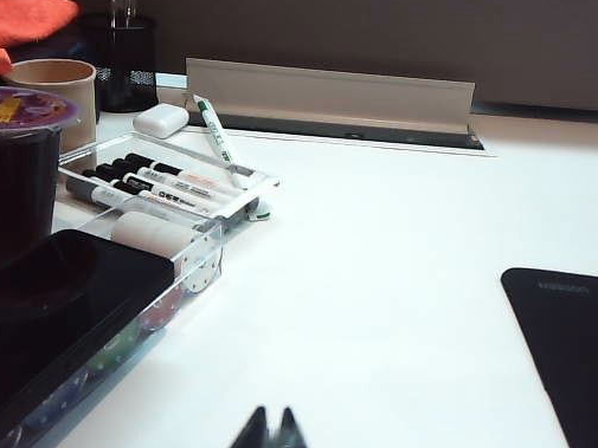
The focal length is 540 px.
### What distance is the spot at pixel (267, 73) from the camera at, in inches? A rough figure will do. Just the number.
26

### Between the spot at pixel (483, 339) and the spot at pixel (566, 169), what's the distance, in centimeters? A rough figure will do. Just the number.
33

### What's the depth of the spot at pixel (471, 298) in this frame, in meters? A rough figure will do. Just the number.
0.37

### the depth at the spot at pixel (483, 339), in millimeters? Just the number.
340

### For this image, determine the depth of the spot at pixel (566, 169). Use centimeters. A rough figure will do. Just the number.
58

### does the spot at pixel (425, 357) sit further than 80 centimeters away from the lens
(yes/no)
no

